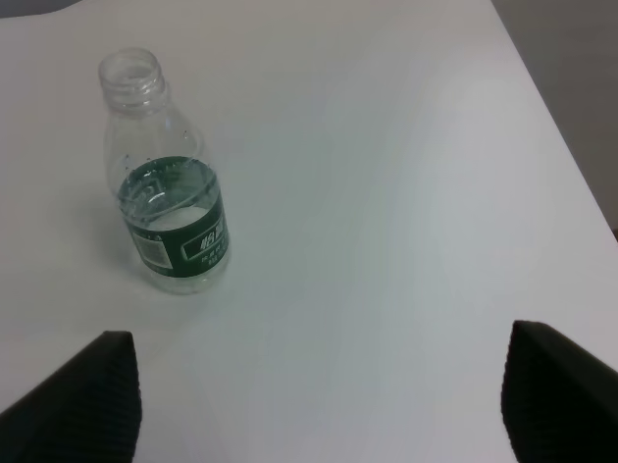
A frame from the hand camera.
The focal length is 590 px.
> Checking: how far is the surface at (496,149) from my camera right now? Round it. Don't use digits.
Eighteen inches.
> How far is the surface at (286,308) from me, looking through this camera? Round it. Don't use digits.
Fifteen inches.
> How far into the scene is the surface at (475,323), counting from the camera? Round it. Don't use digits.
Fifteen inches.
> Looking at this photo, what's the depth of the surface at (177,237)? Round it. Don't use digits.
Thirteen inches.
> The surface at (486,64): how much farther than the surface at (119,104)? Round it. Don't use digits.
Ten inches.
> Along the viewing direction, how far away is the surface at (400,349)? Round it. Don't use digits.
Fourteen inches.
